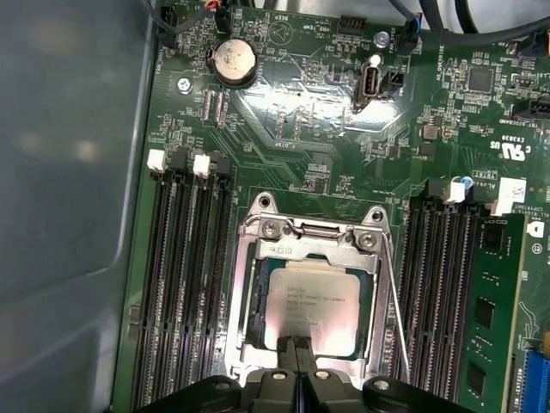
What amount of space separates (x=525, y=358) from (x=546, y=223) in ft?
0.225

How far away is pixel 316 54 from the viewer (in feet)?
0.557

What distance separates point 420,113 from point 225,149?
3.90 inches

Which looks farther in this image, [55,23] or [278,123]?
[278,123]

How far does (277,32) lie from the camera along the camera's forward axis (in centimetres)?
17.0

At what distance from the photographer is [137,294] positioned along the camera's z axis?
0.166 m

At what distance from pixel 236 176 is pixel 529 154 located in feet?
0.485

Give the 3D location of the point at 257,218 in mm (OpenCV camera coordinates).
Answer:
(-8, 3, 165)

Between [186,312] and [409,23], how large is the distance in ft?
0.560

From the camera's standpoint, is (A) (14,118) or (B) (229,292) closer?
(A) (14,118)

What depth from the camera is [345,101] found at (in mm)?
170

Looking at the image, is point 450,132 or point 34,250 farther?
point 450,132

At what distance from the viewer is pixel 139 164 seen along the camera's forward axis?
0.545ft

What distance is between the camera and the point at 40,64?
96 millimetres

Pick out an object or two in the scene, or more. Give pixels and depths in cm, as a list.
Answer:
- cpu (311, 312): 16.0 cm
- memory stick (490, 319): 14.7 cm
- thin socket lever (395, 300): 16.7 cm

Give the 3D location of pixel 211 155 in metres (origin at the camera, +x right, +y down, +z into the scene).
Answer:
(-0.031, -0.028, 0.168)

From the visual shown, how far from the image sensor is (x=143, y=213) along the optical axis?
165mm

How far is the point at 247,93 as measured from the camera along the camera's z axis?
0.169 m
